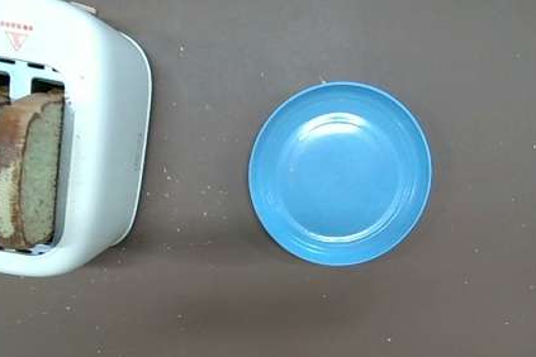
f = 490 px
Tell me if the blue plate seen at (340,166) would slide into a 6 inches opening without touching the sides. (Y/N)
Answer:
N.
